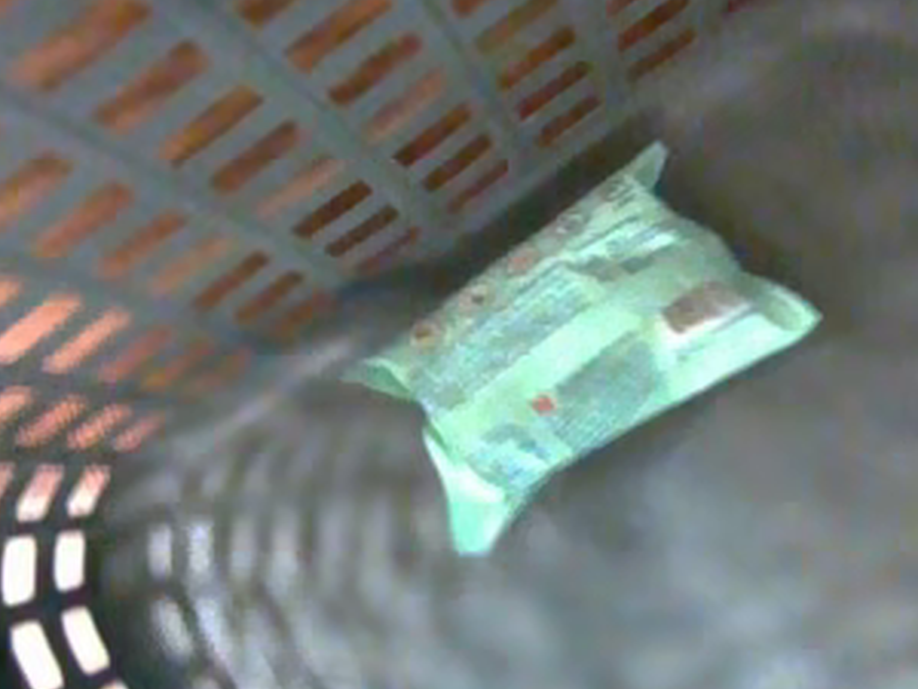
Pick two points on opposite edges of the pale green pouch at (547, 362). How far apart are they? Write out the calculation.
Actual size ≈ 10.9 cm
Edge pixels: (426, 445), (720, 246)
Size in the image = √((720 − 426)² + (445 − 246)²) = 355 px
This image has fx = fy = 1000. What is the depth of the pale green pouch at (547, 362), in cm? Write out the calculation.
Depth = focal length × actual size ÷ size in the image = 1000 × 10.9 ÷ 355 = 30.7 cm
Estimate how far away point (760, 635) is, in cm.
31.7
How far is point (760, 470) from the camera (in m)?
0.32
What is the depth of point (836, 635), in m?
0.31
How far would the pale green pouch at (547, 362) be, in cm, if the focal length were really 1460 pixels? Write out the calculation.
Depth = focal length × actual size ÷ size in the image = 1460 × 10.9 ÷ 355 = 44.8 cm
